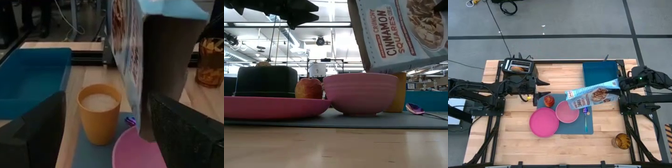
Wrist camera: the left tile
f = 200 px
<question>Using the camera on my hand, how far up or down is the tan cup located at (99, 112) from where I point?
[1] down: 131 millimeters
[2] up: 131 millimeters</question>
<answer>[1] down: 131 millimeters</answer>
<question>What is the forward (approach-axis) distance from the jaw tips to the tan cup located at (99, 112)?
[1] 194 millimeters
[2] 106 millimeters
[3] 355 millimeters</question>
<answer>[1] 194 millimeters</answer>
